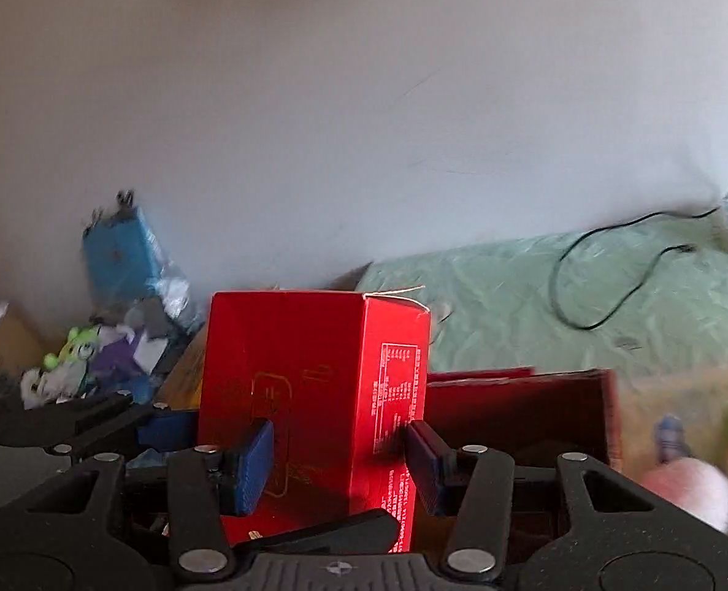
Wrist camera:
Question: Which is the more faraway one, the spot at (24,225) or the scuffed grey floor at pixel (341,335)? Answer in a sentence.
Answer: The camera can't see the scuffed grey floor from here.

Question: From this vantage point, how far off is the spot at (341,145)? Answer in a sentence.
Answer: From the viewpoint of this photo, the spot at (341,145) is 67.2cm away.

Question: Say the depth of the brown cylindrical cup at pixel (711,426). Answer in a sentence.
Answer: The camera can't see the brown cylindrical cup from here.

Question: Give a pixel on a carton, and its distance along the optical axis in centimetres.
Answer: (314,396), 13.7cm

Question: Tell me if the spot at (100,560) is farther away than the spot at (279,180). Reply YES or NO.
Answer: NO

